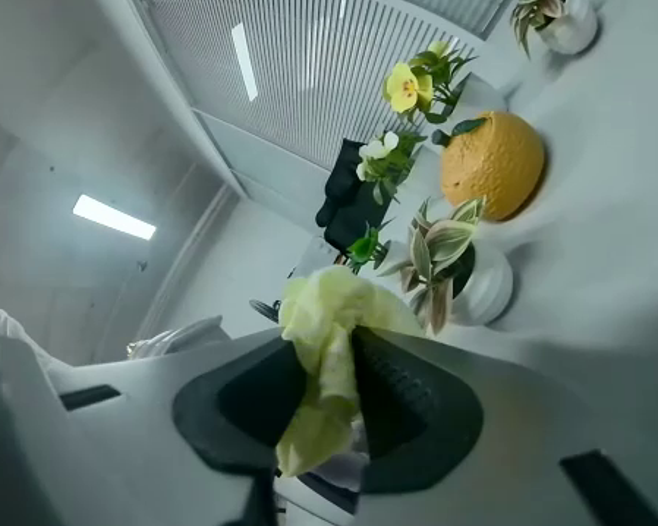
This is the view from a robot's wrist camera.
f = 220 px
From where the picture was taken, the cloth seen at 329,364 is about 8 cm away.
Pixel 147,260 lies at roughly 286 cm from the camera.
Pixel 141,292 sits 306 cm from the camera.
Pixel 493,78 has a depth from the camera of 24 cm.
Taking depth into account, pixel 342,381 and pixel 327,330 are 2 cm apart.
